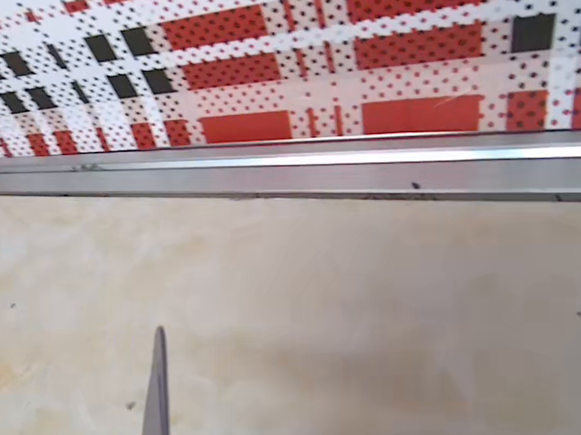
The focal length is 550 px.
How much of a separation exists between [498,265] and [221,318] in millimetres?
134

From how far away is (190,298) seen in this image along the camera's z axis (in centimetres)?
30.7

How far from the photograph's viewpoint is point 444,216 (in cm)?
30.4

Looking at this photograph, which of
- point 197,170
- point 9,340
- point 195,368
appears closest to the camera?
point 195,368

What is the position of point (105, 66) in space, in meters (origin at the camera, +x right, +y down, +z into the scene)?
(-0.134, -0.102, 0.378)

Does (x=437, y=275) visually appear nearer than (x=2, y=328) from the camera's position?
Yes

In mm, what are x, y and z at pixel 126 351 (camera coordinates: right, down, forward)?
(-92, 70, 293)

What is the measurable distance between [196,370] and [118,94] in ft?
0.71

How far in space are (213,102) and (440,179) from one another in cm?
15.9

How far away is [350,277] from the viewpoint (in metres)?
0.29

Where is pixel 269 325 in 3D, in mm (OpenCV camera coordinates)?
(-13, 52, 286)

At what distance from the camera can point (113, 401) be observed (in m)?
0.28

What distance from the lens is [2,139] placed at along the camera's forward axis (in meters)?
0.46

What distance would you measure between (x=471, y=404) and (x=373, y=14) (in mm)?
195

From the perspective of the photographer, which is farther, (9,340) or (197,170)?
(197,170)

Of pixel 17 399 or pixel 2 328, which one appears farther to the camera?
pixel 2 328

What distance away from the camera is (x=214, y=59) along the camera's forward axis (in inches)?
14.34

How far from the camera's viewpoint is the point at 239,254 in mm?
317

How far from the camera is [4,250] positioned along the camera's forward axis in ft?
1.19

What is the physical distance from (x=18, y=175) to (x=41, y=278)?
14.6 cm

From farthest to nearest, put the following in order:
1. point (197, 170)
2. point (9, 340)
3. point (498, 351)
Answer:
point (197, 170) > point (9, 340) > point (498, 351)

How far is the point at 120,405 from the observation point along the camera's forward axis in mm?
275

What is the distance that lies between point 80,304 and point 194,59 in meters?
0.17
